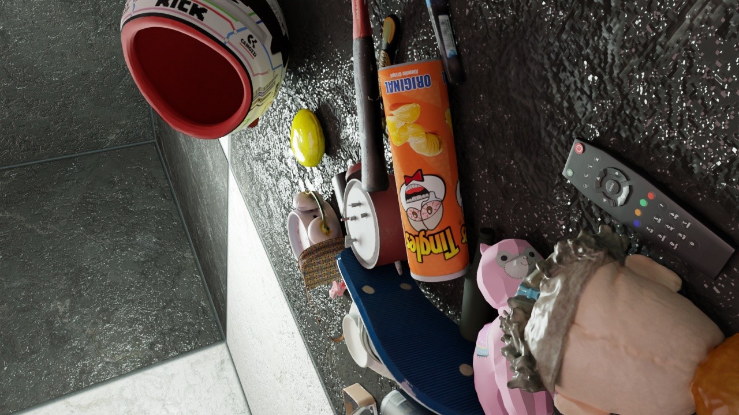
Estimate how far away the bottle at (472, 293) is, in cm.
51.7
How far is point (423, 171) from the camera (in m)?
0.494
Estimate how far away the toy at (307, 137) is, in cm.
83.1
